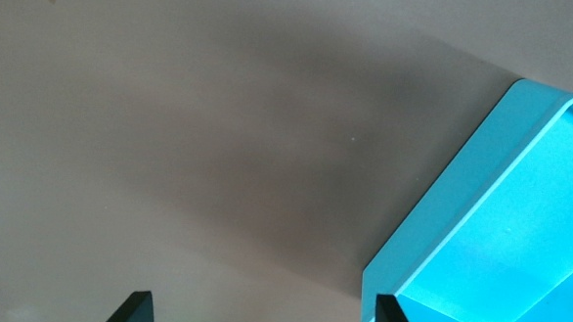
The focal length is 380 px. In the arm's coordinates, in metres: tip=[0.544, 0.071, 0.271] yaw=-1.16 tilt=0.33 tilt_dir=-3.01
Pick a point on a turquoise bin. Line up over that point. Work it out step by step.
Turquoise bin: at (491, 266)
Where the gripper would land: (303, 115)
Offset right in the image ≈ 0.238 m
Offset up in the image ≈ -0.192 m
Image right, in the arm's axes = (cos(yaw), sin(yaw)) = (cos(-1.16), sin(-1.16)) = (0.399, -0.917)
Image up, in the arm's axes = (-sin(yaw), cos(yaw)) = (0.917, 0.399)
Move = offset right * image right + offset up * image up = 0.238 * (0.399, -0.917) + (-0.192) * (0.917, 0.399) = (-0.081, -0.295) m
Target = tip + move = (0.544, 0.071) + (-0.081, -0.295) = (0.463, -0.224) m
Length of the move = sqrt((-0.081)^2 + (-0.295)^2) = 0.306 m
Lined up to begin with (within 0.02 m)? 0.306 >= 0.02, so no
